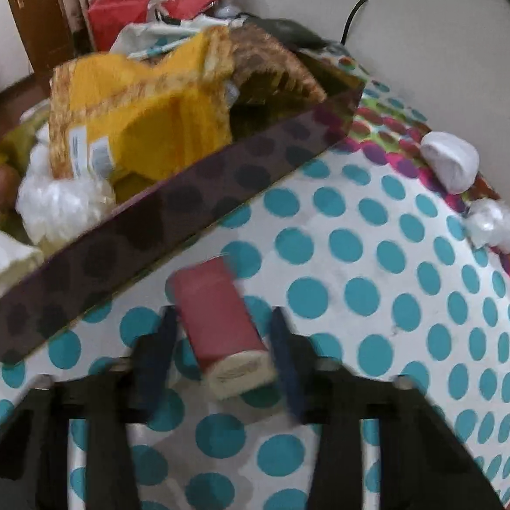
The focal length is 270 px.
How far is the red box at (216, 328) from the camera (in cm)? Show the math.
Physical span ≈ 2.7 cm
Opposite edges: (189, 341), (249, 315)
Apparent span = √((249 − 189)² + (341 − 315)²) = 65 px
Depth = focal length × physical span ÷ apparent span = 270 × 2.7 ÷ 65 = 11.2 cm
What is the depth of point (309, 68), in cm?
20.0
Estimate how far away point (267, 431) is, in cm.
10.8
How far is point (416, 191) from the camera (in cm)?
17.9
